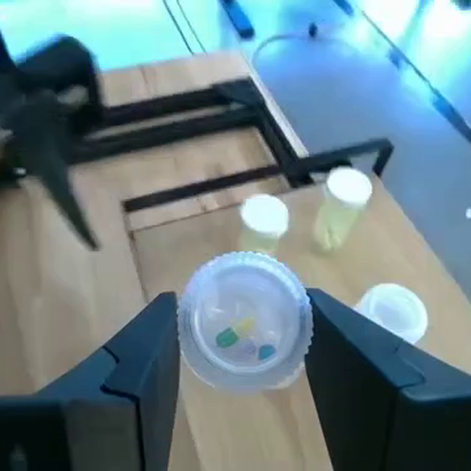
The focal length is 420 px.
Tell me the width of the white cap at (348, 187) in the real world. 1.0 inches
Find the depth of the white cap at (348, 187). 9.9 inches
